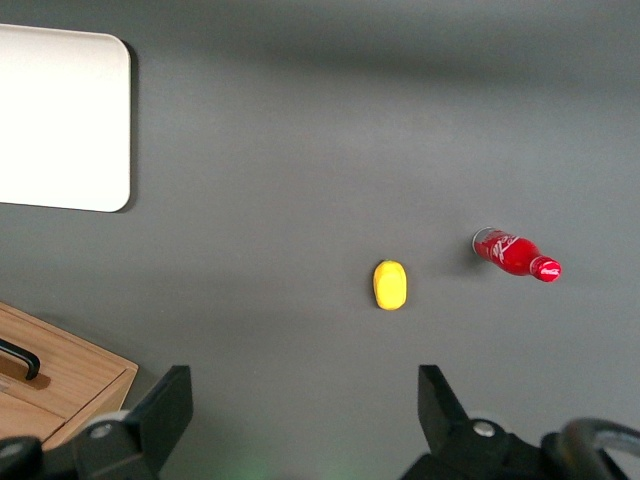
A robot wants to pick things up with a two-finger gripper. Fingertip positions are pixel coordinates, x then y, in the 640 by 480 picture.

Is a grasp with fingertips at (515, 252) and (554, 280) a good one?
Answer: Yes

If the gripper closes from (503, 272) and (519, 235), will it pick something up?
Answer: No

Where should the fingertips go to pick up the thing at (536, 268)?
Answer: [[522, 280], [541, 245]]

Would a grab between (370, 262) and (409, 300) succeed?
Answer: Yes

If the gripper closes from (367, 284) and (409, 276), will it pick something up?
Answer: Yes

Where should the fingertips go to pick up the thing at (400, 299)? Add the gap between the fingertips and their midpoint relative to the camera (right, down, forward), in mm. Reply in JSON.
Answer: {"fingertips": [[367, 283], [409, 281]], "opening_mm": 68, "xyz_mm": [102, 67, 618]}

